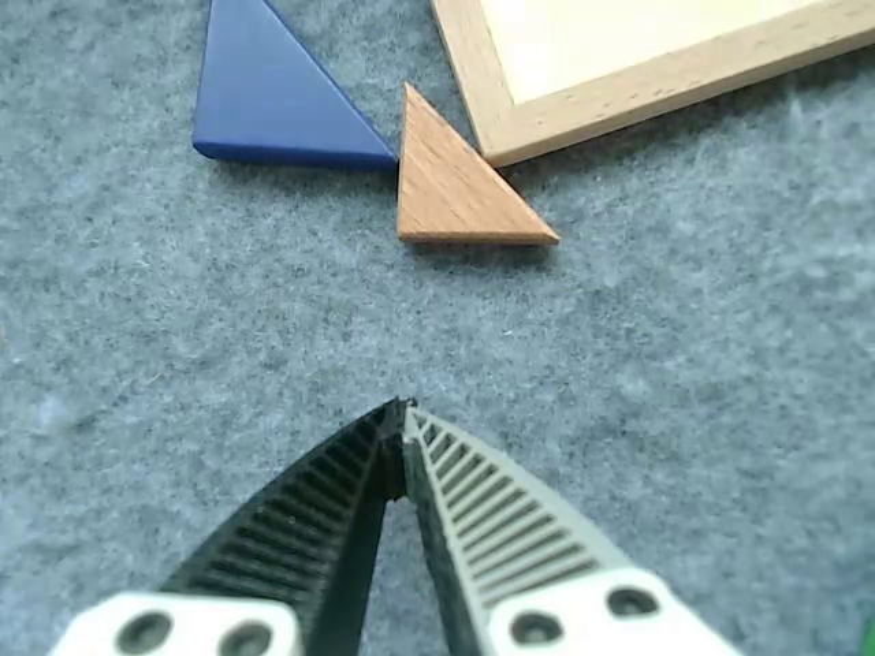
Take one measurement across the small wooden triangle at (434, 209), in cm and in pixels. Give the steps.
Real size ~ 2.3 cm
Endpoints: (403, 240), (483, 162)
Size in pixels = sqrt((483 - 403)**2 + (240 - 162)**2) = 112 px
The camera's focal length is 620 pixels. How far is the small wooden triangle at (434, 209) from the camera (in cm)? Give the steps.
Distance = focal length * real size / size in pixels = 620 * 2.3 / 112 = 12.7 cm
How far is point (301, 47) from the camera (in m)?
0.138
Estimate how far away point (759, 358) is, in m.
0.127
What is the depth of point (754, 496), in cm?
12.6
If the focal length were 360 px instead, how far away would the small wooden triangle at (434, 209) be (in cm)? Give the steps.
Distance = focal length * real size / size in pixels = 360 * 2.3 / 112 = 7.4 cm
